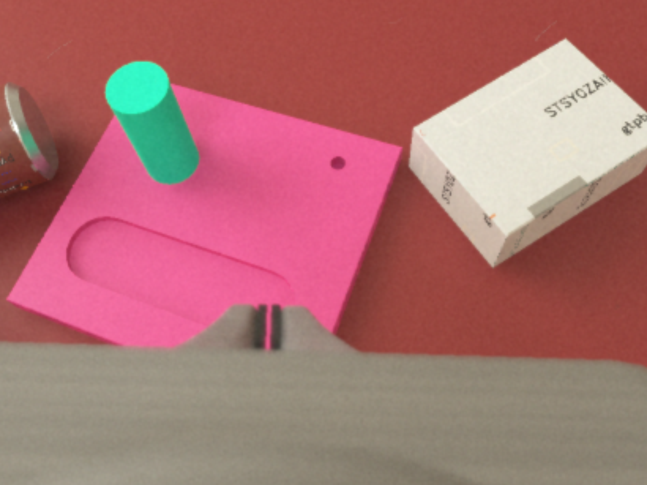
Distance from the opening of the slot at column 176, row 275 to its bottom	5 mm
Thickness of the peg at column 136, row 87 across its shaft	28 mm
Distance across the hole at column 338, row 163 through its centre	8 mm
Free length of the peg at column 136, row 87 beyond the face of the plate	63 mm
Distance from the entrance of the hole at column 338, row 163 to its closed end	7 mm
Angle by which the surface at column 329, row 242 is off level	0 degrees
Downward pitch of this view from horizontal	66 degrees
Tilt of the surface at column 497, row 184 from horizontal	0 degrees
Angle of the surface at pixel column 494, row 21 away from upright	90 degrees
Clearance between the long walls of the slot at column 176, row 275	35 mm
